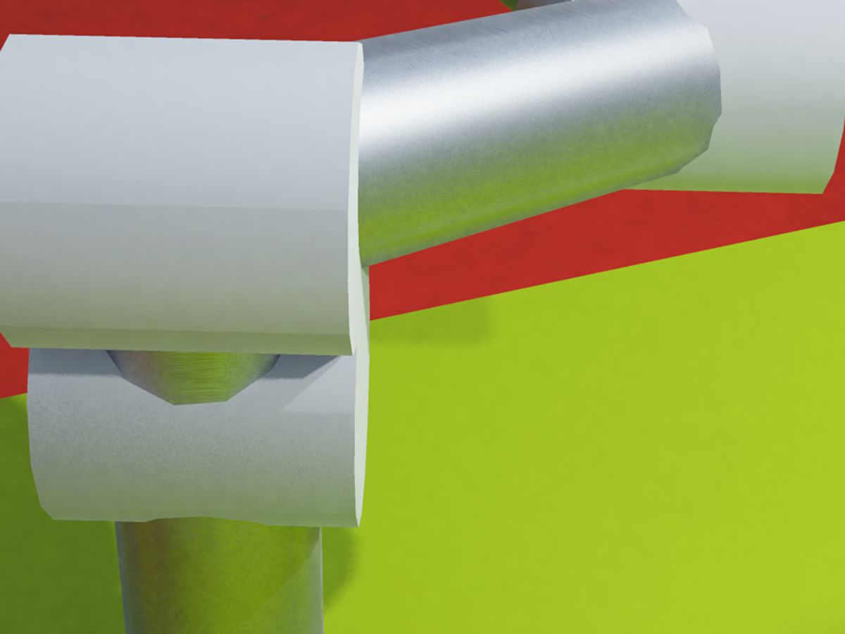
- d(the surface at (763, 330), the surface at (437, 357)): 187 millimeters
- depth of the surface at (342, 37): 3026 millimeters
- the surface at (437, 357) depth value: 980 millimeters
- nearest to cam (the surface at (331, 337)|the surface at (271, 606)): the surface at (331, 337)
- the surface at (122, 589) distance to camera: 651 millimeters
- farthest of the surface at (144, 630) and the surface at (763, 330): the surface at (763, 330)
